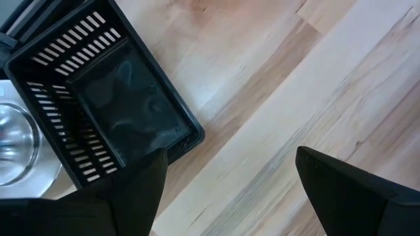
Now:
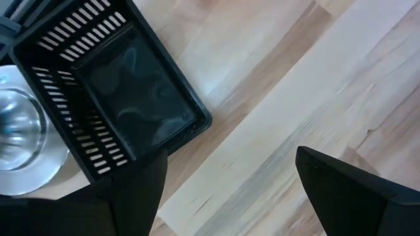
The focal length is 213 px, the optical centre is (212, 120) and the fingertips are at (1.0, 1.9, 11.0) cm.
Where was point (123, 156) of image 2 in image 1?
[116, 169]
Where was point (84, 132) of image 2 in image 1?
[78, 146]
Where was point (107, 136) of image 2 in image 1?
[101, 150]
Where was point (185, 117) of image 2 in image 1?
[178, 130]
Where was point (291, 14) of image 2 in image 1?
[281, 31]
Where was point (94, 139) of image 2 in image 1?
[87, 153]
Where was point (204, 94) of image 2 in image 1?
[198, 107]
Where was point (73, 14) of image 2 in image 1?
[69, 30]
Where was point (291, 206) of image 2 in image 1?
[285, 216]
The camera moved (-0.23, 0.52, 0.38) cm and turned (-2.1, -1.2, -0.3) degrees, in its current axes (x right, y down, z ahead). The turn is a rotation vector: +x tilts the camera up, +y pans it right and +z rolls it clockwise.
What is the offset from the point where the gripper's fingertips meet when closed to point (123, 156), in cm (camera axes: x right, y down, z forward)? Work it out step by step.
Same point in image 1: (116, 169)
Lens distortion: small
With the camera's turn undone = (116, 169) rotated by (2.1, 1.2, 0.3) degrees = (122, 160)
Parallax in y = 160 − 156 = 4 px, too small to triangulate
Depth by eye ≈ 22.0 cm
Right of the camera = (x − centre x) × depth / focal length = (123 − 212) × 22.0 / 213 = -9.2 cm
Down from the camera = (y − centre y) × depth / focal length = (156 − 120) × 22.0 / 213 = 3.7 cm
From the fingertips = (right, down, depth) − fingertips = (-9.2, 3.7, 22.0) − (1.0, 1.9, 11.0) = (-10.2, 1.8, 11.0) cm
Would closing now pinch that exact spot? no
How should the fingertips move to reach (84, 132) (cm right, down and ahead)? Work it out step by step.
Same point in image 1: (78, 146)
Lens distortion: small
With the camera's turn undone = (78, 146) rotated by (2.1, 1.2, 0.3) degrees = (85, 137)
Parallax in y = 137 − 132 = 5 px, too small to triangulate
Depth by eye ≈ 19.5 cm
Right of the camera = (x − centre x) × depth / focal length = (84 − 212) × 19.5 / 213 = -11.7 cm
Down from the camera = (y − centre y) × depth / focal length = (132 − 120) × 19.5 / 213 = 1.1 cm
From the fingertips = (right, down, depth) − fingertips = (-11.7, 1.1, 19.5) − (1.0, 1.9, 11.0) = (-12.7, -0.8, 8.5) cm
Would closing now pinch that exact spot? no
